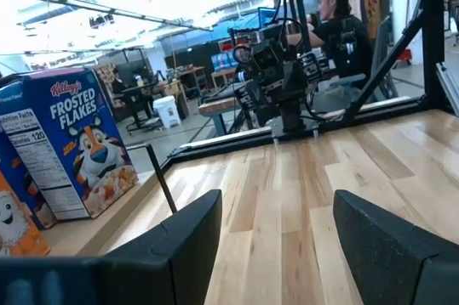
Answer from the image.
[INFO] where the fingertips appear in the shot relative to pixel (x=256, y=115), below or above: below
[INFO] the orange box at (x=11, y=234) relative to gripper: left 16.7 centimetres, down 5.2 centimetres and forward 5.0 centimetres
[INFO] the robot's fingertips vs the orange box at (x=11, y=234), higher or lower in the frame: higher
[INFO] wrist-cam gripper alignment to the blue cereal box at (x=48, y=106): left 17.1 centimetres and up 1.9 centimetres
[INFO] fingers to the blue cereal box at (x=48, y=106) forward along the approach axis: 11.4 centimetres
